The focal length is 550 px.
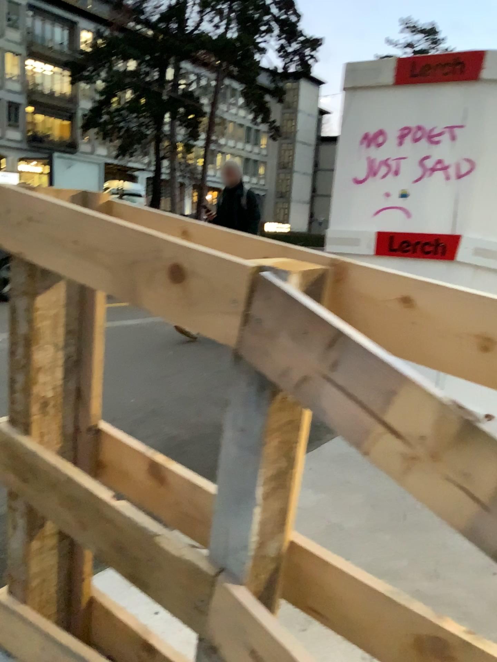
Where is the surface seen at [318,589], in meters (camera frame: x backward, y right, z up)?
(-0.99, 0.13, -0.48)

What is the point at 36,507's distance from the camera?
1.13 metres

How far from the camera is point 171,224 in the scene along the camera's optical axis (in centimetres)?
102

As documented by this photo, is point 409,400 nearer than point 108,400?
Yes

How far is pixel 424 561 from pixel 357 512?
31cm

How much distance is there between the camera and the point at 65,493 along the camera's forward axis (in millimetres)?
1094

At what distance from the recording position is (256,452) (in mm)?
870

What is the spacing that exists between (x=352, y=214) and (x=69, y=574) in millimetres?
2785

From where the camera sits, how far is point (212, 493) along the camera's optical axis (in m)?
1.06

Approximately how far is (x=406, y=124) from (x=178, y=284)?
9.37 feet

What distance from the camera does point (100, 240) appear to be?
94 centimetres

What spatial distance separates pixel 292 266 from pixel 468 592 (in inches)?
59.9

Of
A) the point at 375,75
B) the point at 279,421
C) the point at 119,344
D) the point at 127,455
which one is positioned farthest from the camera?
the point at 119,344

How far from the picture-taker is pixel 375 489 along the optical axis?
2.32 metres

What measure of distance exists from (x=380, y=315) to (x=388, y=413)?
0.21m

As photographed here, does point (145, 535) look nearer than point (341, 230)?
Yes

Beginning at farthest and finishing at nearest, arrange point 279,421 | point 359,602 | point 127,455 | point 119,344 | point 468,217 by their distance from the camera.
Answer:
point 119,344 → point 468,217 → point 127,455 → point 359,602 → point 279,421

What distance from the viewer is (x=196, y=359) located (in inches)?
161

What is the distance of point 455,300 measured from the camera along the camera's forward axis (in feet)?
2.62

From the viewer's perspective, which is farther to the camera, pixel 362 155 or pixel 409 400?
pixel 362 155

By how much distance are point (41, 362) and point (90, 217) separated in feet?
1.23

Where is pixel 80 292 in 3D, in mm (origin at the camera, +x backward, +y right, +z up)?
(-1176, -358, 67)

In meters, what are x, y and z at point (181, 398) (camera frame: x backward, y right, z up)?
(-3.39, -0.41, -0.46)
